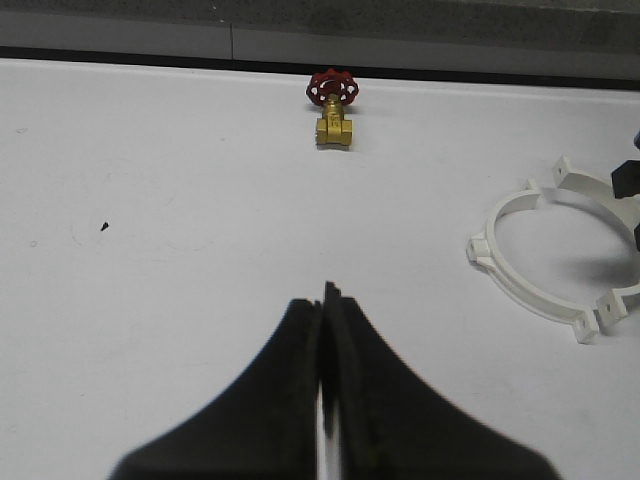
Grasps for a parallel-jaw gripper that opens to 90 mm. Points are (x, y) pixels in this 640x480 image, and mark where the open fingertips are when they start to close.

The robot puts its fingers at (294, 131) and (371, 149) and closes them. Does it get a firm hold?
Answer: Yes

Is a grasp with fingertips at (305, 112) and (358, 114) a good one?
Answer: Yes

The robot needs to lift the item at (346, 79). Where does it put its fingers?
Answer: [[311, 112], [352, 114]]

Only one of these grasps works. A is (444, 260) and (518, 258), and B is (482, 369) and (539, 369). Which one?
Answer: A

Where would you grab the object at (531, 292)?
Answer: [[447, 260], [514, 244]]

